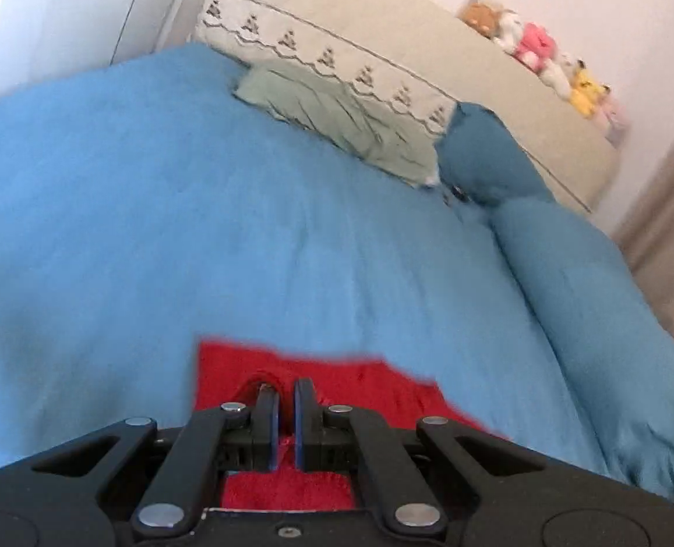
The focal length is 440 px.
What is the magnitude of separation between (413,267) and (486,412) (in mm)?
337

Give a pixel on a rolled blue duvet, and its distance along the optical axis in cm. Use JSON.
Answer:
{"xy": [609, 324], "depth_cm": 76.6}

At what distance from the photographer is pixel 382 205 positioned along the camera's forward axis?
3.394 ft

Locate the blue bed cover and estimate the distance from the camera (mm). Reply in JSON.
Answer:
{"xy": [91, 237], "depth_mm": 438}

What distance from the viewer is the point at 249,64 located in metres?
1.458

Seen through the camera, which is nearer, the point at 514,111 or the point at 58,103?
the point at 58,103

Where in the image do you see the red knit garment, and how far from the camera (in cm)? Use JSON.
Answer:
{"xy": [353, 383], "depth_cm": 49.0}

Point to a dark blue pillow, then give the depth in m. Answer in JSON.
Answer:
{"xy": [487, 162], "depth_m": 1.483}

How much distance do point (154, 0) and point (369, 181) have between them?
1.061m

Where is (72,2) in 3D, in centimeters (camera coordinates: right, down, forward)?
(-64.0, -70.4, 77.9)

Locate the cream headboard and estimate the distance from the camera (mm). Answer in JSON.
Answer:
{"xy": [411, 51], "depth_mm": 1462}

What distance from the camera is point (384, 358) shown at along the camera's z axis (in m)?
0.565

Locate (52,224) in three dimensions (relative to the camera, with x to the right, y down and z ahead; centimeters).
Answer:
(-32.3, -6.0, 41.5)

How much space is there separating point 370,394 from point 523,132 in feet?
4.890

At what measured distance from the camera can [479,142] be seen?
149.3cm

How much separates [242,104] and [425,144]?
58.4cm

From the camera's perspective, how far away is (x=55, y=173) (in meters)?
0.477

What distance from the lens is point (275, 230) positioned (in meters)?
0.678

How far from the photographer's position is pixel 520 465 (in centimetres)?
8.0

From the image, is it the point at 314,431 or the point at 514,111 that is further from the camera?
the point at 514,111

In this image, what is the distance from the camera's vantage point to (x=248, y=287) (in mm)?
535

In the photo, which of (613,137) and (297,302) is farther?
(613,137)

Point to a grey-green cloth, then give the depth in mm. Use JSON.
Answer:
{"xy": [341, 121], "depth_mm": 1226}
